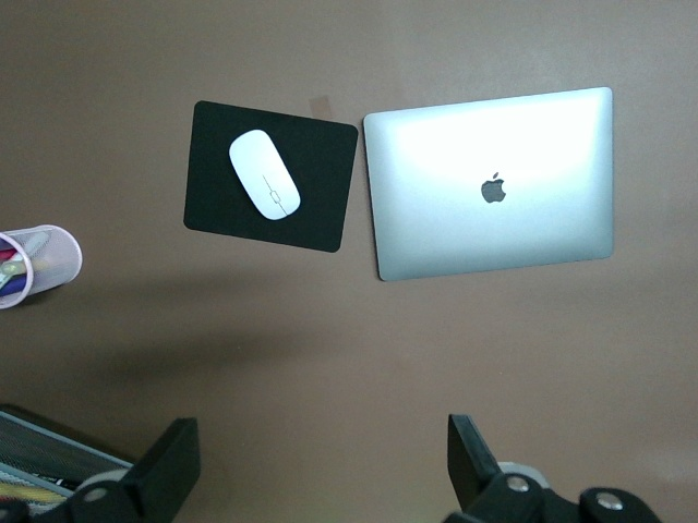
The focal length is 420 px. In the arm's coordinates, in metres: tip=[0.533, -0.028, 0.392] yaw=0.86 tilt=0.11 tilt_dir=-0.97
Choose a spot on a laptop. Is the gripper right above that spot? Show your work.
Laptop: pixel (493, 184)
Where the gripper would land: (353, 253)
Offset right in the picture ≈ 0.178 m
Offset up in the picture ≈ 0.086 m
Picture right, in the arm's axes = (cos(yaw), sin(yaw)) = (cos(0.86), sin(0.86)) = (0.652, 0.758)
Picture up, in the arm's axes = (-sin(yaw), cos(yaw)) = (-0.758, 0.652)
Move = offset right · picture right + offset up · picture up = 0.178 · (0.652, 0.758) + 0.086 · (-0.758, 0.652) = (0.051, 0.191) m
Goal = tip + move = (0.533, -0.028) + (0.051, 0.191) = (0.584, 0.163) m
Distance to move = √(0.051² + 0.191²) = 0.198 m
Lined up (within 0.02 m)? 0.198 ≥ 0.02, so no
